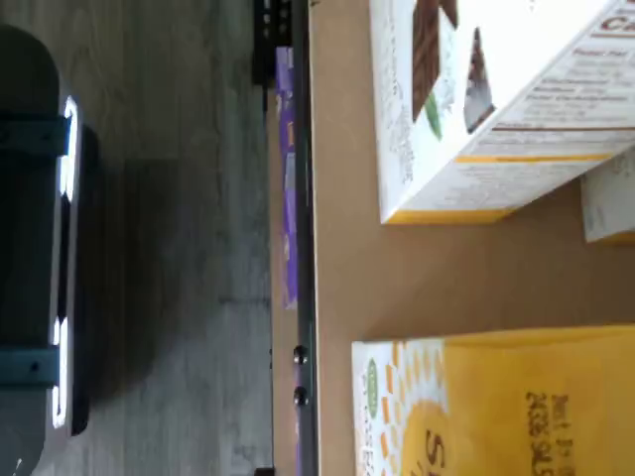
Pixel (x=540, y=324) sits 0.26 m from the camera.
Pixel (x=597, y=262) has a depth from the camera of 0.27 m.
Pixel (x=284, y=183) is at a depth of 0.89 m.
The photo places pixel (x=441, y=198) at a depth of 0.22 m.
